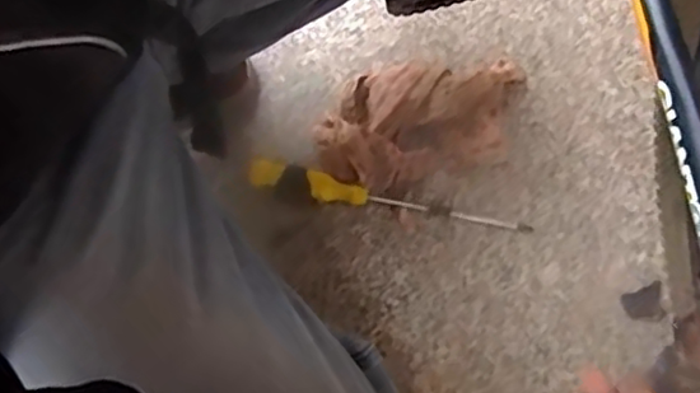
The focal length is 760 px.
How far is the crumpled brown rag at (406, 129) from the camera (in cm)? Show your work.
Edge pixels: (314, 131), (504, 128)
Physical size parallel to the image plane ≈ 17.3 cm
Apparent size = √((504 − 314)² + (131 − 128)²) = 190 px
Depth = focal length × physical size ÷ apparent size = 760 × 17.3 ÷ 190 = 69.2 cm
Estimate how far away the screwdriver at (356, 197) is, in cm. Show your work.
Edge pixels: (249, 162), (530, 232)
Physical size parallel to the image plane ≈ 25.6 cm
Apparent size = √((530 − 249)² + (232 − 162)²) = 290 px
Depth = focal length × physical size ÷ apparent size = 760 × 25.6 ÷ 290 = 67.1 cm
